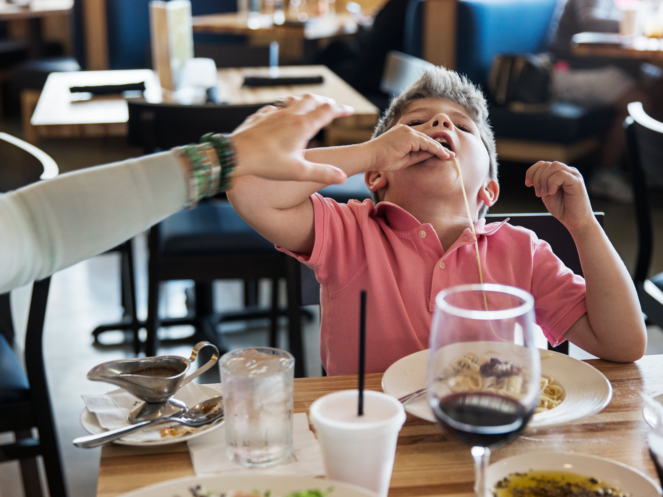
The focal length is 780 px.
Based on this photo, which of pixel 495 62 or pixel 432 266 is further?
pixel 495 62

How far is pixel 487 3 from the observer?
4989 millimetres

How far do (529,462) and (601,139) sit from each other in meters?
4.73

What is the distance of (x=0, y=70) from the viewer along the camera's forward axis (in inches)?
291

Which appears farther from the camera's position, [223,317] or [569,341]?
[223,317]

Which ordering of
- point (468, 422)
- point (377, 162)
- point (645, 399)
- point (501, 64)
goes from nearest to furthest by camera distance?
point (468, 422) < point (645, 399) < point (377, 162) < point (501, 64)

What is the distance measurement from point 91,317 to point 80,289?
359 millimetres

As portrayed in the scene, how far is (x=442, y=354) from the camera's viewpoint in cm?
71

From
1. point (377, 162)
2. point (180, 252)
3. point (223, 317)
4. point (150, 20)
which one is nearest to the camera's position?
point (377, 162)

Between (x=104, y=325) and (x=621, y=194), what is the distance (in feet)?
10.8

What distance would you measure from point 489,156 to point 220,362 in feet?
2.57

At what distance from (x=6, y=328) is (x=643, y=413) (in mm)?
1735

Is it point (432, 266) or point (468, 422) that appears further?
point (432, 266)

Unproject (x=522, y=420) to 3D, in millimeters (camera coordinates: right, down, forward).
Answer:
(171, 154, 710)

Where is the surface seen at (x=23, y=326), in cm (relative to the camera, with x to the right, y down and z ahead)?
(-127, 32, 316)

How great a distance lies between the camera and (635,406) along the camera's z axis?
1.03 m

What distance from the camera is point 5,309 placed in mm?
2095

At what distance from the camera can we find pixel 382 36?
193 inches

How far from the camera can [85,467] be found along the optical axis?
229 centimetres

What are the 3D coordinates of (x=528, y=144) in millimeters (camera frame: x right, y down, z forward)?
(1200, -638, 4851)

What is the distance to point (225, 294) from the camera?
3.71 metres

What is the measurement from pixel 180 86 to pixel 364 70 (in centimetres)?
211

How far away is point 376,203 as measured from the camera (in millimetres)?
1548
